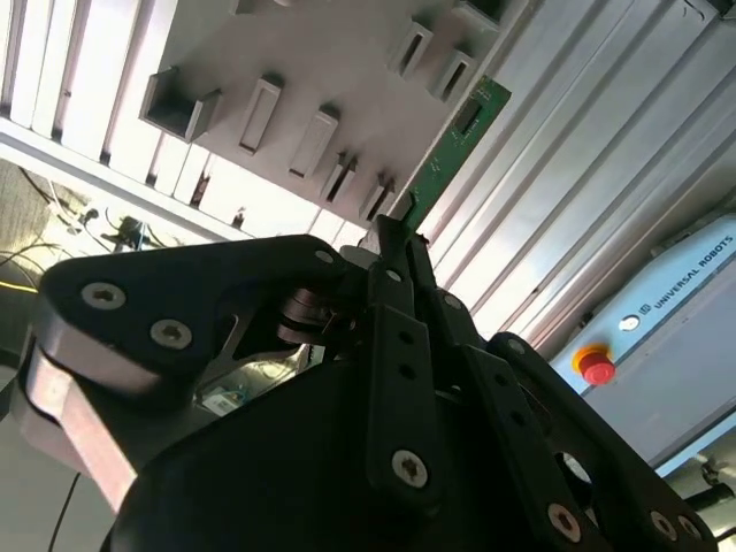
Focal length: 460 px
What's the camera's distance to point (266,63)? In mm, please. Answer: 332 millimeters
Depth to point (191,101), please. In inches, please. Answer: 13.6 inches
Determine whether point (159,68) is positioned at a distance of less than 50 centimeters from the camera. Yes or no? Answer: yes
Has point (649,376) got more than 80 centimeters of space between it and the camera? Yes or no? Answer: no
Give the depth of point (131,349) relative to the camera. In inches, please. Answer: 2.7 inches
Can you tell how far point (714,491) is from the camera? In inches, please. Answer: 72.7 inches
